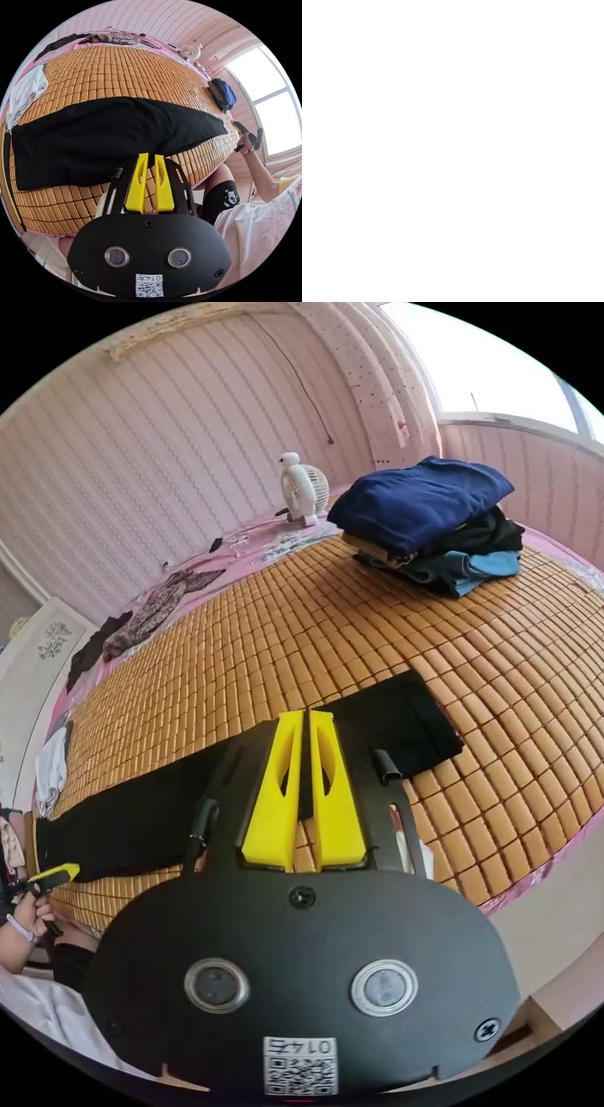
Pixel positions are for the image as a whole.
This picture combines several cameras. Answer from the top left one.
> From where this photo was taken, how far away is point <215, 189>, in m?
Its depth is about 0.324 m.
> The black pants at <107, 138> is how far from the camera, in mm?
It's about 160 mm away.
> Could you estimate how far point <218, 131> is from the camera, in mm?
The depth is 397 mm.
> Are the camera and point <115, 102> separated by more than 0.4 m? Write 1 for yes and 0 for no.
0
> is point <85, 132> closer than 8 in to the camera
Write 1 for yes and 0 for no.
1
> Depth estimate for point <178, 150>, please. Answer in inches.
That's 9.4 in.
